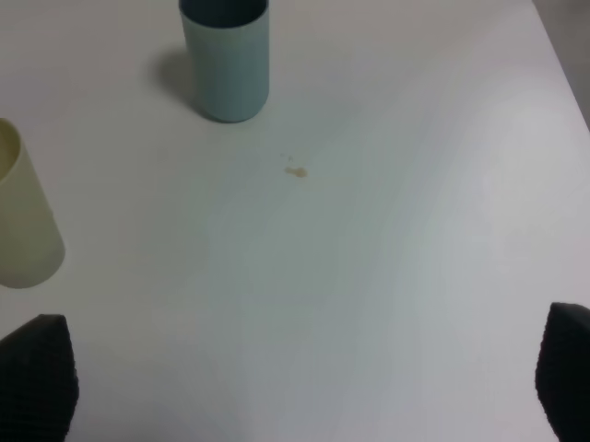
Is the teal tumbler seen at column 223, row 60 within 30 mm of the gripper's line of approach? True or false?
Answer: False
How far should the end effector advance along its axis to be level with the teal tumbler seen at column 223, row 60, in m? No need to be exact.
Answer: Approx. 0.35 m
